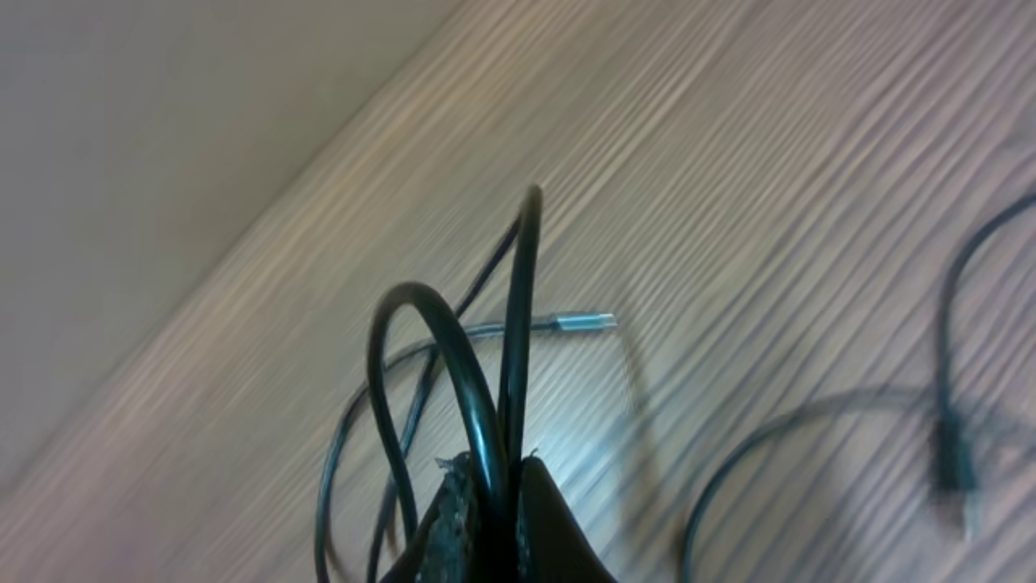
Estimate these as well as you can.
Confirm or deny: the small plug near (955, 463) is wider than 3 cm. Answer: no
